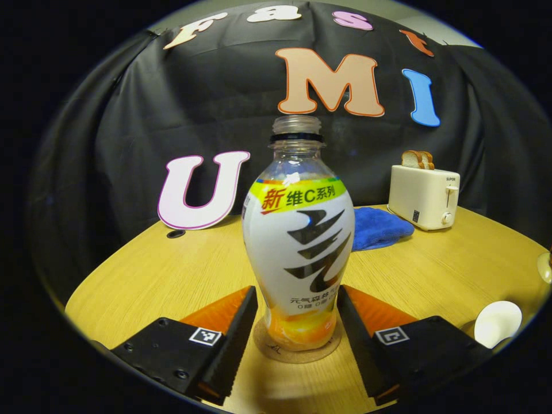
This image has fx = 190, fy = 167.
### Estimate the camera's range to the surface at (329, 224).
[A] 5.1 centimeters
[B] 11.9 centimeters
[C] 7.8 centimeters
C

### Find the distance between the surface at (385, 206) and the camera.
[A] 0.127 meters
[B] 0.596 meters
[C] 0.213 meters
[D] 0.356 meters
B

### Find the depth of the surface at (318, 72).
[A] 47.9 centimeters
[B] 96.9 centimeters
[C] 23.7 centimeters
A

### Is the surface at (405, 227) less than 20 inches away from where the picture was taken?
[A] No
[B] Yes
B

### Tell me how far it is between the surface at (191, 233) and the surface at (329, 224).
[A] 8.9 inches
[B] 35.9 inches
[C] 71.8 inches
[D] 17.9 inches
D

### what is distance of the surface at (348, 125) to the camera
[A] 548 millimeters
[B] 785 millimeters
A

